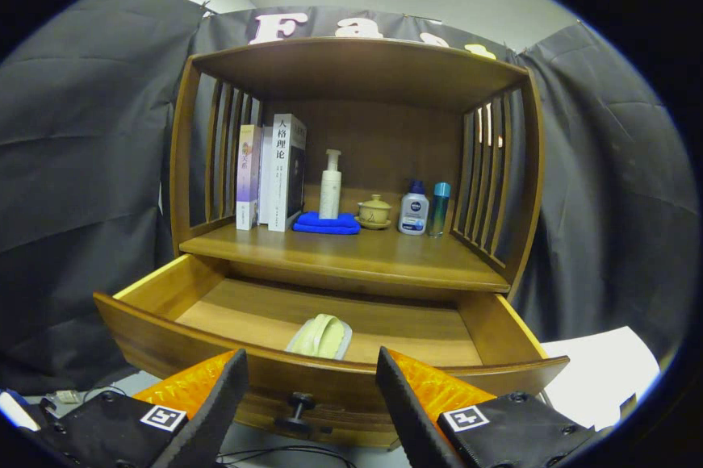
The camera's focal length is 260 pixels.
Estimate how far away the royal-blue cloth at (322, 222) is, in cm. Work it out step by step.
Physical span: about 12.8 cm
Edge pixels: (295, 221), (358, 224)
Span in the image = sqrt((358 - 295)^2 + (224 - 221)^2) = 63 px
Distance from the camera = focal length * physical span / span in the image = 260 * 12.8 / 63 = 52.8 cm
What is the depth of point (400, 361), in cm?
12.2
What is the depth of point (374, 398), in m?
0.181
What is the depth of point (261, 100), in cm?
58.1
